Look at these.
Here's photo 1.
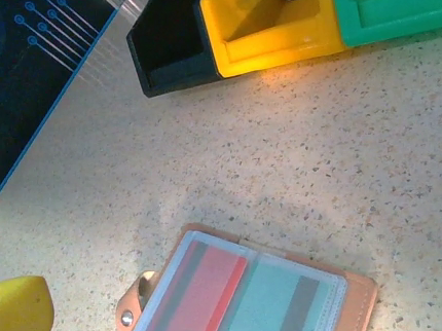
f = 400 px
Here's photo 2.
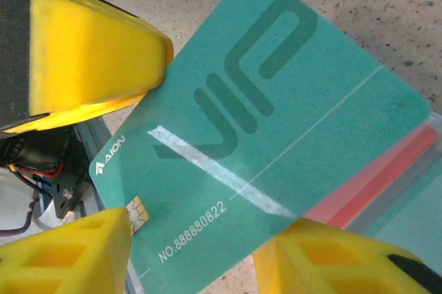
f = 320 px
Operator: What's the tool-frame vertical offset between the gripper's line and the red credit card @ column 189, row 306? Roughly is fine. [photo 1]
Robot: Down: 129 mm.
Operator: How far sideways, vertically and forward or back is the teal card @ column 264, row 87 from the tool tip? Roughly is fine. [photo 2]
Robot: Right: 18 mm, then up: 43 mm, then forward: 2 mm.
